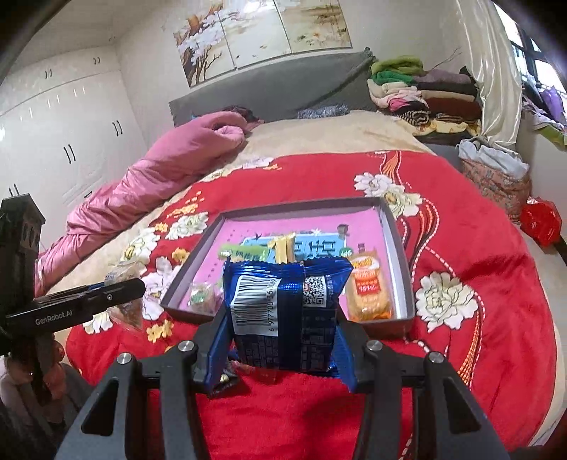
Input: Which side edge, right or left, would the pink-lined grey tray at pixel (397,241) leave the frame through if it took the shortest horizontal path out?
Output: right
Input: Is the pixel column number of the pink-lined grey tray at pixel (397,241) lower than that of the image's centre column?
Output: no
